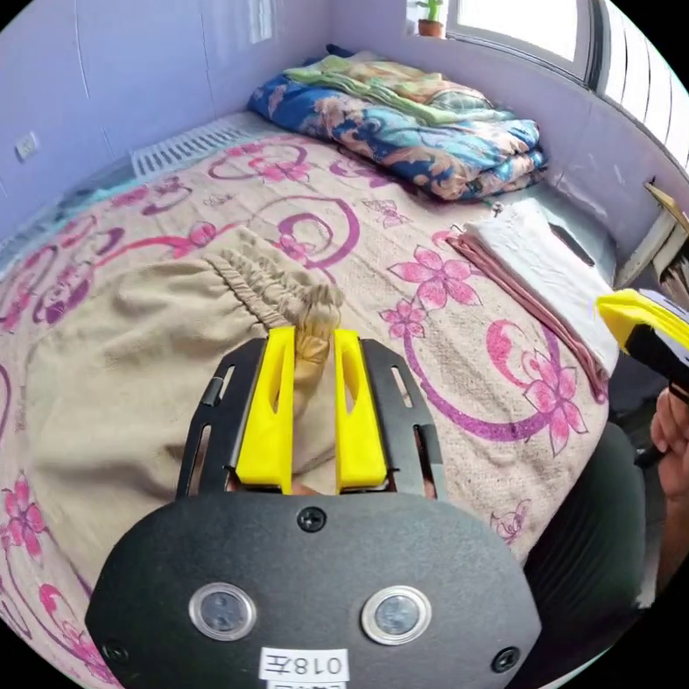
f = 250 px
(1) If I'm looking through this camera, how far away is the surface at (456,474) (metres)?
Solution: 0.210 m
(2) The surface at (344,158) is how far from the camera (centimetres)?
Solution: 54.4 cm
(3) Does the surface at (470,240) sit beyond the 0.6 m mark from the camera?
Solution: No
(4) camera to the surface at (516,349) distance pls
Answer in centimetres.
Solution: 30.3 cm
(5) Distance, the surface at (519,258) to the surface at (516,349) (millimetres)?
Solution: 199 mm
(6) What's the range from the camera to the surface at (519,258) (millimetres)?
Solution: 380 mm
